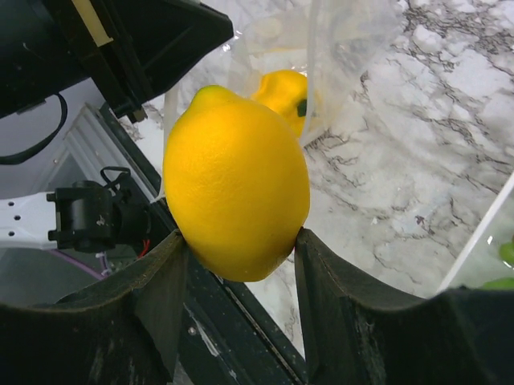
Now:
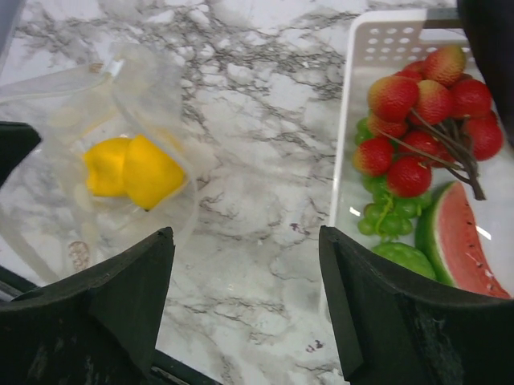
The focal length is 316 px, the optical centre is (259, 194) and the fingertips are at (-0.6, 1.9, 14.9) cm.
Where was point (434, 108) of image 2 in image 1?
out of view
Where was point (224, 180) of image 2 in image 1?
[363, 146]
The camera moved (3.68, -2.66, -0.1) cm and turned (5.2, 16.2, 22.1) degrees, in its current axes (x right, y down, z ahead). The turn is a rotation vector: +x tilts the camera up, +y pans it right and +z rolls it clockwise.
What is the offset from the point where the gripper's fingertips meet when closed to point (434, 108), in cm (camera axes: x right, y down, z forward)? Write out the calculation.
Match in image 1: out of view, so can't triangulate
Estimated depth ~ 25.6 cm
Right of the camera ~ 14.3 cm
Down from the camera ~ -7.1 cm
Offset = (right, down, depth) - fingertips = (14.3, -7.1, 25.6) - (-0.6, 1.9, 14.9) = (14.9, -9.0, 10.7) cm
Between the fingers? no
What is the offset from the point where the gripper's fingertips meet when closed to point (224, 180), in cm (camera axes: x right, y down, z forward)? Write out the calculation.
Match in image 1: (363, 146)
Lens distortion: small
With the camera's turn undone = (363, 146) rotated by (-5.2, -16.2, -22.1) degrees = (253, 159)
Parallax in x = 253 - 224 = 29 px
Pixels from centre = 253 - 259 = -6 px
Depth = (focal length * move right - pixels from centre * move ahead) / parallax = (316 * 3.68 - (-6) * (-0.1)) / 29 = (1162.88 - 0.6) / 29 = 1162.28 / 29 = 40.1 cm
Right of the camera = (x - centre x) * depth / focal length = (224 - 259) * 40.1 / 316 = -4.4 cm
Down from the camera = (y - centre y) * depth / focal length = (180 - 194) * 40.1 / 316 = -1.8 cm
Offset = (right, down, depth) - fingertips = (-4.4, -1.8, 40.1) - (-0.6, 1.9, 14.9) = (-3.8, -3.7, 25.2) cm
Between the fingers? no
